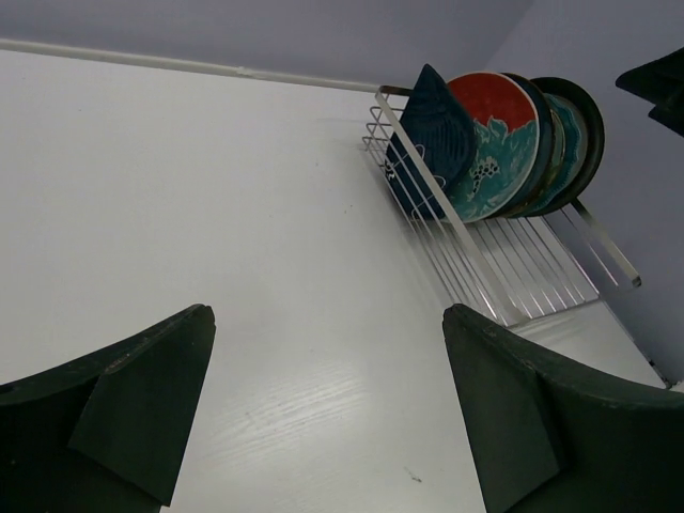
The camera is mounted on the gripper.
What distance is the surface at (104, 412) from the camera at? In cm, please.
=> Roughly 8.3 cm from the viewpoint.
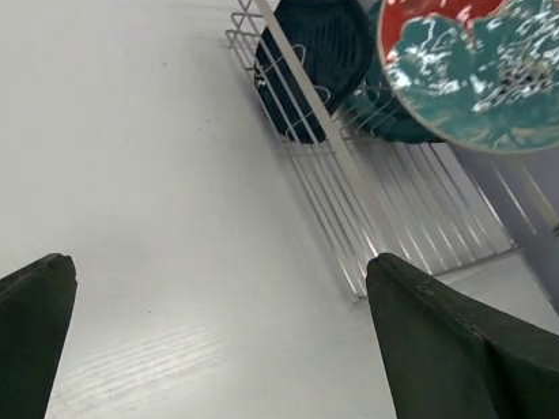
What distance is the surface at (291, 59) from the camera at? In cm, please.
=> Roughly 54.5 cm from the viewpoint.
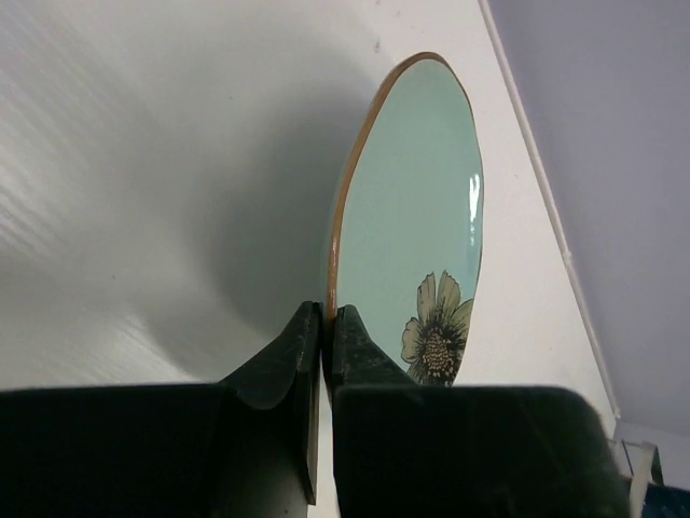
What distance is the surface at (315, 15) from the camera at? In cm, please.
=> Roughly 22.0 cm from the viewpoint.
